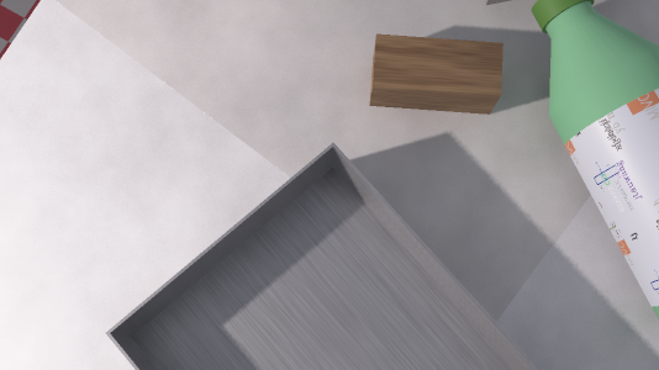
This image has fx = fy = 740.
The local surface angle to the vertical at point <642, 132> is 68°.
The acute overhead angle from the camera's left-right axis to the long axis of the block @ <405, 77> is 4°.
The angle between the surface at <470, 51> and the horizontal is 0°.
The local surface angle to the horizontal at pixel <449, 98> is 89°.
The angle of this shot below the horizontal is 75°.
